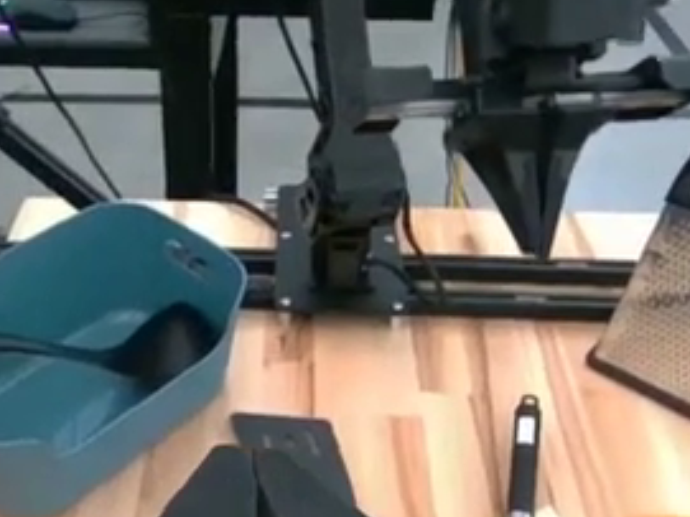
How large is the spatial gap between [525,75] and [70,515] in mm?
445

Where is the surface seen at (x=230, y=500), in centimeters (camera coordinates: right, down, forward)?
(-1.2, 2.5, 8.4)

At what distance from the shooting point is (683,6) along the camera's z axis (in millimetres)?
3938

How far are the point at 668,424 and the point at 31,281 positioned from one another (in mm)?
557

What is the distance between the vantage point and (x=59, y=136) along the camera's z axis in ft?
8.619

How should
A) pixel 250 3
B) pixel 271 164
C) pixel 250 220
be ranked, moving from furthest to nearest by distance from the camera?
pixel 271 164 > pixel 250 3 > pixel 250 220

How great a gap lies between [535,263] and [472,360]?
147 millimetres

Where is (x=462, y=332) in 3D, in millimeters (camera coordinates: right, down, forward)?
(106, 72, 819)

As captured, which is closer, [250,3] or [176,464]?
[176,464]

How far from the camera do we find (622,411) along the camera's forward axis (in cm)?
75.6

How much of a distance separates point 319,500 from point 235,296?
23.19 inches

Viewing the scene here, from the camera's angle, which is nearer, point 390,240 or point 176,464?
point 176,464

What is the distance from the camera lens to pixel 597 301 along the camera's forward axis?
0.853 meters

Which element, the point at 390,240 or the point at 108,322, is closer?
the point at 108,322

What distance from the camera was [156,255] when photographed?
746 mm

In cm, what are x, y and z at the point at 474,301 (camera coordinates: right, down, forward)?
(12.0, 4.4, 83.8)

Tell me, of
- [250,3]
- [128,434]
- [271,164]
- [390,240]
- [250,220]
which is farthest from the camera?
[271,164]

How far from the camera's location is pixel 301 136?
281.9cm

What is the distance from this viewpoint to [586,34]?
42.1 centimetres

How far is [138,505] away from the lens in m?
0.621

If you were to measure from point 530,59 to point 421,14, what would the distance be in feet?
2.500

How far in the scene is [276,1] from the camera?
1.127 m

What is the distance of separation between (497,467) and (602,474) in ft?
0.268
